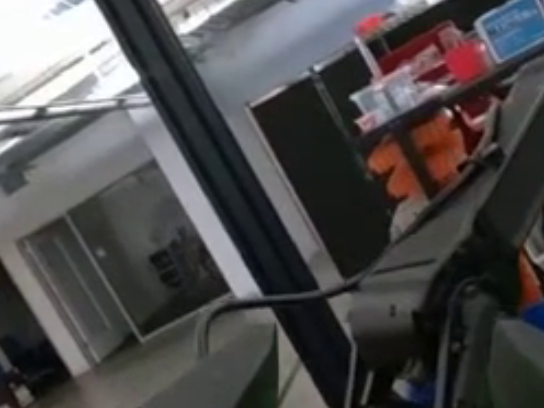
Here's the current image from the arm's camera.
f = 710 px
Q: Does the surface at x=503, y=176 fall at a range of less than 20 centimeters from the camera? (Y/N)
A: N
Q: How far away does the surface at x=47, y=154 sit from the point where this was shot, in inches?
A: 211.2 inches from the camera.
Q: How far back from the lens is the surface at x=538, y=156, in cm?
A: About 38.9 centimeters from the camera.
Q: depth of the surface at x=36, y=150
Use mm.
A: About 5368 millimeters.
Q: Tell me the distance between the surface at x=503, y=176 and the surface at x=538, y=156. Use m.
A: They're about 0.032 meters apart.
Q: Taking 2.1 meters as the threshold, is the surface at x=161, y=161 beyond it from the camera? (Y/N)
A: Y
